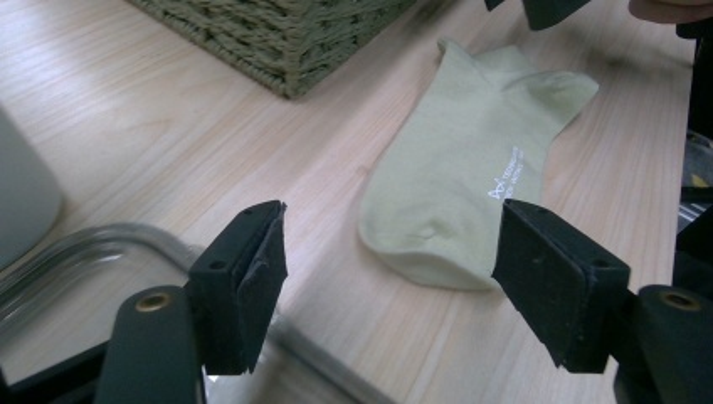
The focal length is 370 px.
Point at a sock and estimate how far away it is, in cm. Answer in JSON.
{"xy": [461, 162], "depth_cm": 18.6}
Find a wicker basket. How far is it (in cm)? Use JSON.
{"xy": [286, 39], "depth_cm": 16.0}
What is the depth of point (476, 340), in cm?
13.9
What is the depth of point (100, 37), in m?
0.188
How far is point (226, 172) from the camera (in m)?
0.159
